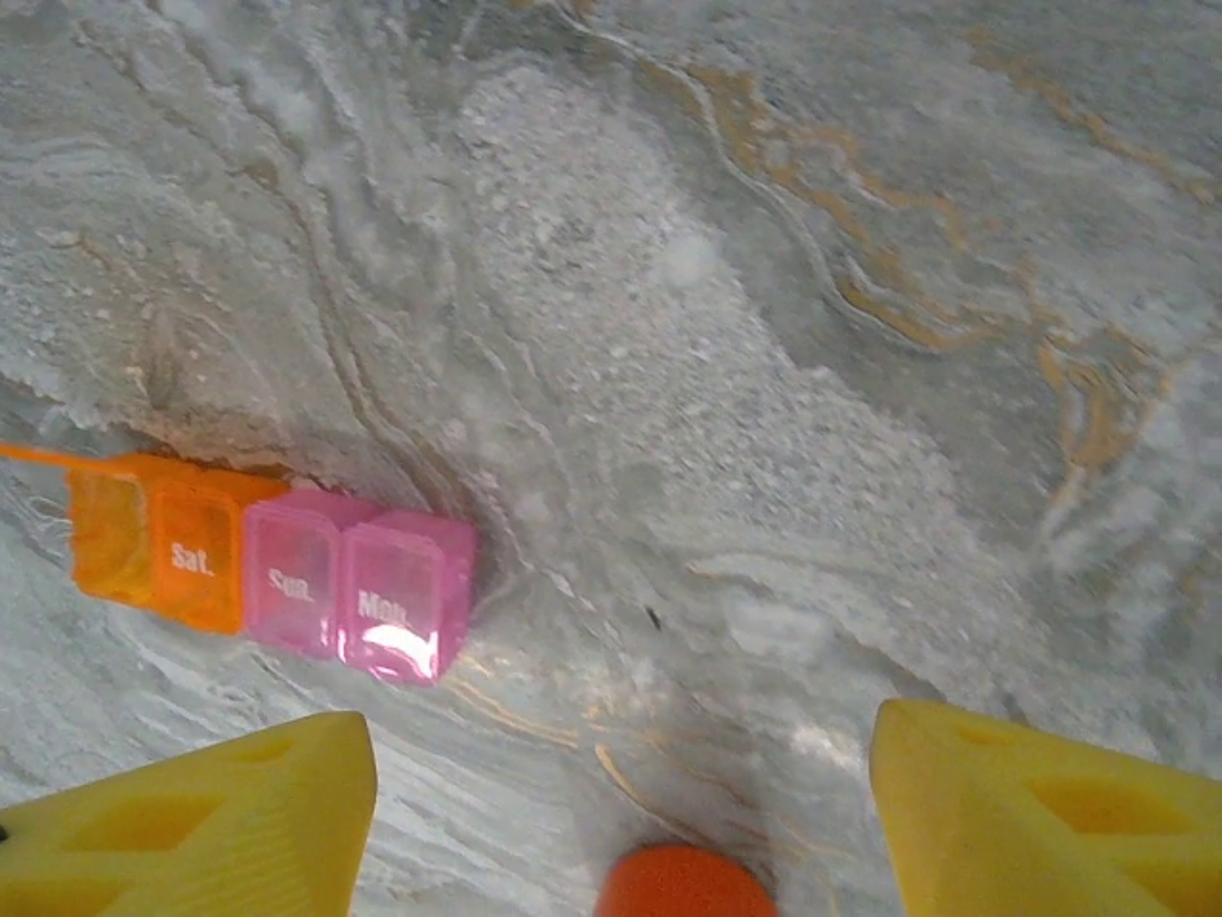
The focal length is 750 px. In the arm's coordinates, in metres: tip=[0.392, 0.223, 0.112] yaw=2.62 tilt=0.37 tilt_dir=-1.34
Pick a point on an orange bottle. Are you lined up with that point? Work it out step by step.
Orange bottle: pixel (684, 883)
Spot straight below the gripper: (717, 537)
Offset right in the image ≈ -0.007 m
Offset up in the image ≈ -0.092 m
Image right, in the arm's axes = (cos(yaw), sin(yaw)) = (cos(2.62), sin(2.62)) = (-0.867, 0.498)
Image up, in the arm's axes = (-sin(yaw), cos(yaw)) = (-0.498, -0.867)
Move = offset right × image right + offset up × image up = -0.007 × (-0.867, 0.498) + (-0.092) × (-0.498, -0.867) = (0.052, 0.076) m
New position = tip + move = (0.392, 0.223) + (0.052, 0.076) = (0.444, 0.299) m
Distance to move = √(0.052² + 0.076²) = 0.092 m
Lined up (within 0.02 m)? 0.092 ≥ 0.02, so no
